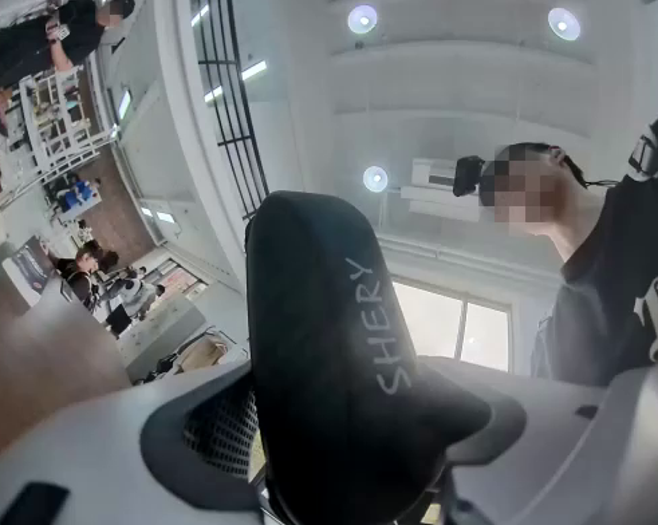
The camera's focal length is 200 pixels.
Depth estimate for point (495, 143), please. Measure in feet. -> 8.7 ft
camera to point (249, 109) longer than camera to point (359, 169)? (Y/N) -> N
In this picture, how far from the camera is point (193, 252) in feet? -> 16.3 ft
camera to point (239, 253) distance pls
Measure in feet. -> 10.8 ft
